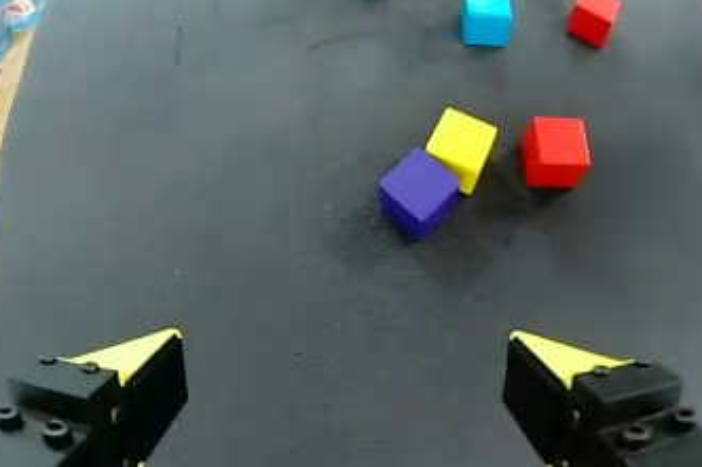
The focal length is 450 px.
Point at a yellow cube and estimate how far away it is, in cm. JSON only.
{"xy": [462, 140], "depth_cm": 22.6}
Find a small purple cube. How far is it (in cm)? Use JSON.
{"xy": [419, 189], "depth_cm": 21.8}
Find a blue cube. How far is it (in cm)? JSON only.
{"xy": [485, 20], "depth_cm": 26.9}
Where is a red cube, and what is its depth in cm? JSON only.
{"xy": [557, 151], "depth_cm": 21.8}
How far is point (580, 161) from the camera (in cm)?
21.4
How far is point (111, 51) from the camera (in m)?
0.34
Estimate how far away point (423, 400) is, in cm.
19.9
